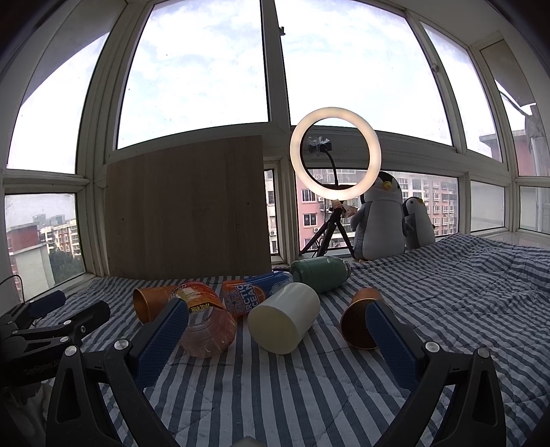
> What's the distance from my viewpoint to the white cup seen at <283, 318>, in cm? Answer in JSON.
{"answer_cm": 23.2}
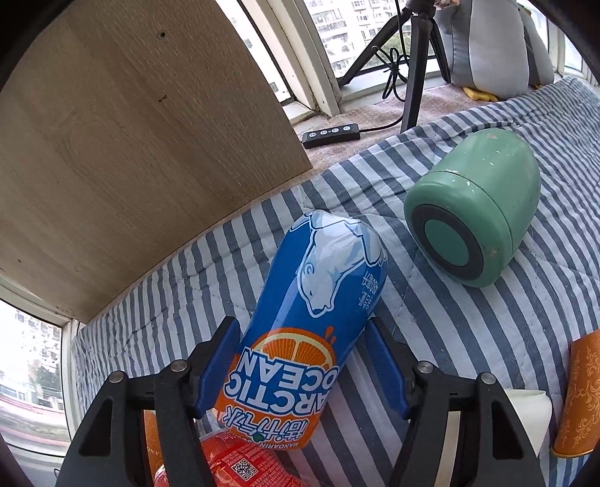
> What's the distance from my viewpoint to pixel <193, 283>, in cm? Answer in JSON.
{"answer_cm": 21.0}
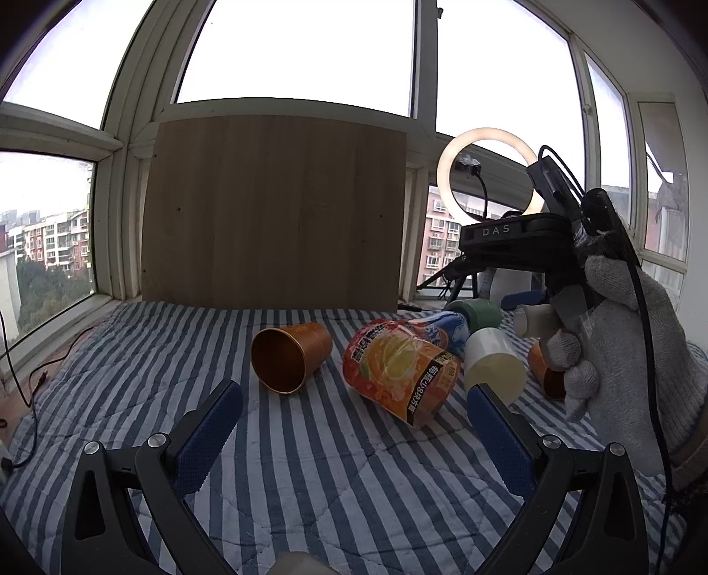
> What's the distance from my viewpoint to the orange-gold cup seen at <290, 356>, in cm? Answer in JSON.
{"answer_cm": 31.6}
